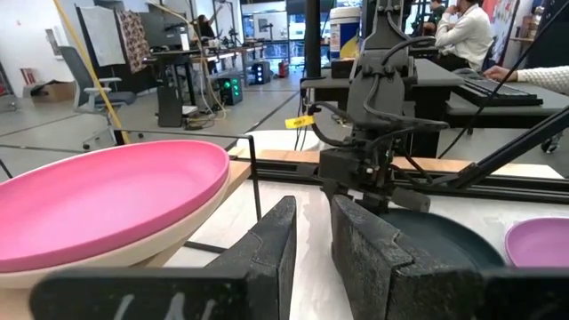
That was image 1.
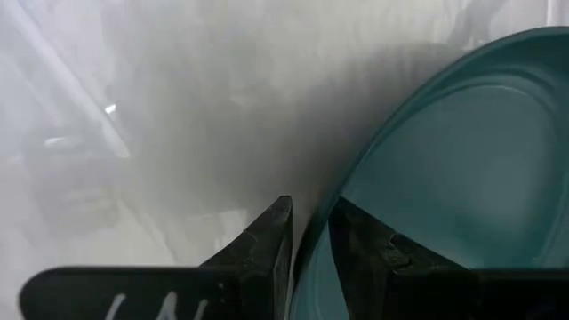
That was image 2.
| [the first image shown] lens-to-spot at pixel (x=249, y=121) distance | 12ft |
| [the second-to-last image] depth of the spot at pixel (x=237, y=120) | 12ft |
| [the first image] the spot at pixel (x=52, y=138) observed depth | 12ft |
